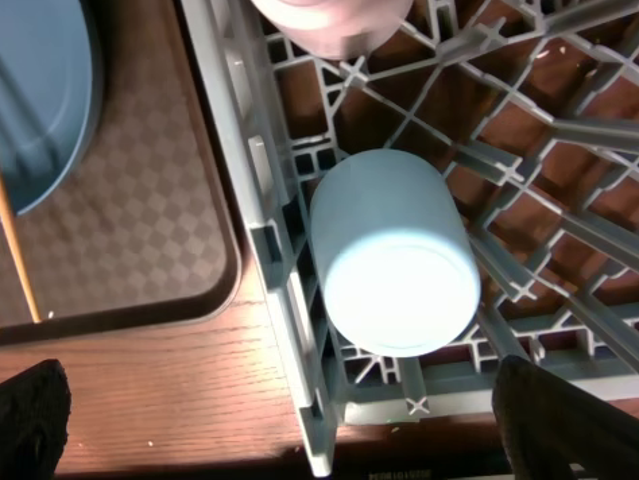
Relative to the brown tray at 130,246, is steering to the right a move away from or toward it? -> away from
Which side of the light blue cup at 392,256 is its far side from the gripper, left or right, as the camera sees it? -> right
